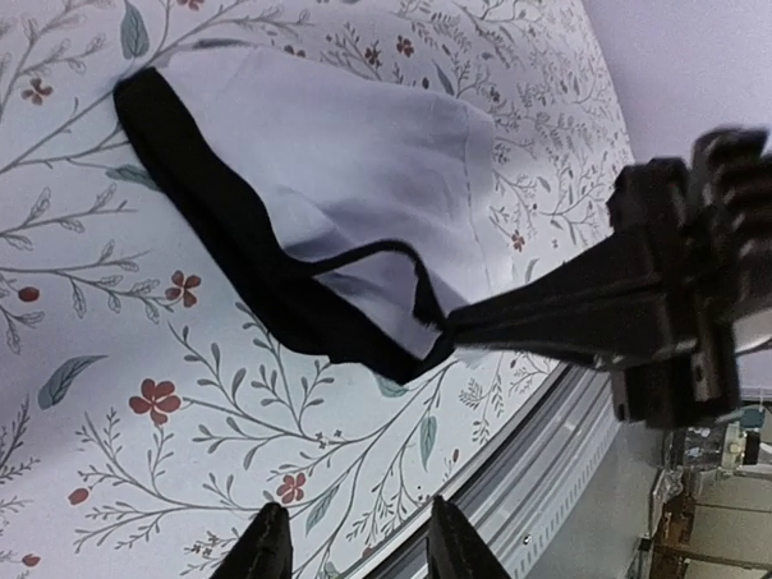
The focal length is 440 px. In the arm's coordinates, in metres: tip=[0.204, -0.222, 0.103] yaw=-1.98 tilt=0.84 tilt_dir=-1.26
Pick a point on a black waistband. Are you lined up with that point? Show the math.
Black waistband: at (229, 224)
Going straight down, the gripper lands at: (210, 437)
Error right in the picture ≈ 0.002 m
Error up in the picture ≈ 0.087 m
Picture right, in the arm's axes = (cos(yaw), sin(yaw)) = (cos(-1.98), sin(-1.98)) = (-0.398, -0.917)
Picture up, in the arm's axes = (-sin(yaw), cos(yaw)) = (0.917, -0.398)
Move = error right × picture right + error up × picture up = 0.002 × (-0.398, -0.917) + 0.087 × (0.917, -0.398) = (0.079, -0.036) m
Target = tip + move = (0.204, -0.222) + (0.079, -0.036) = (0.283, -0.258) m
Length of the move = √(0.079² + (-0.036)²) = 0.087 m
Lined up (within 0.02 m)? 0.087 ≥ 0.02, so no
